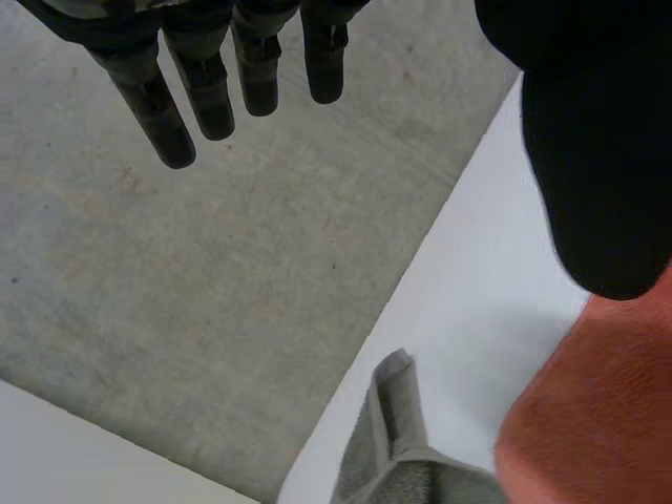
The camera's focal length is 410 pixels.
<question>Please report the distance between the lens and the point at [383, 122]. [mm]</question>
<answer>Estimated at 620 millimetres.</answer>
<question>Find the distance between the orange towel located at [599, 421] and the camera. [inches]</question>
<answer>About 8.3 inches.</answer>
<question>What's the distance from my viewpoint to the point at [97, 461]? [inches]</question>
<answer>20.2 inches, roughly.</answer>
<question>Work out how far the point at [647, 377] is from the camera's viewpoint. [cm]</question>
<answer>It's roughly 20.0 centimetres from the lens.</answer>
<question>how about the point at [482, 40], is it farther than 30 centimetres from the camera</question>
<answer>yep</answer>
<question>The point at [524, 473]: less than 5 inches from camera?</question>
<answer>nope</answer>
